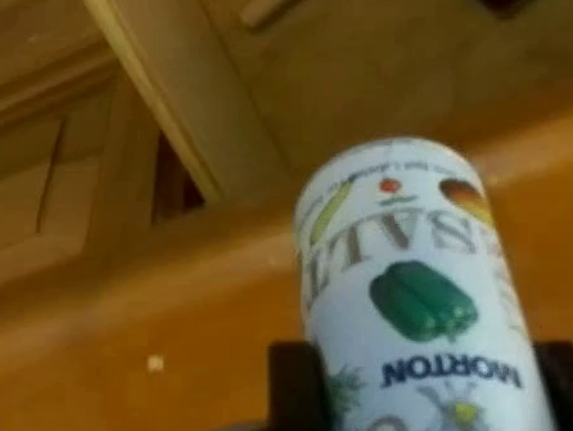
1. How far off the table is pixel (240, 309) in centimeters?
Approximately 0.0 centimeters
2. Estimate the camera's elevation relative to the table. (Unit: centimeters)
Approximately 18.4 centimeters
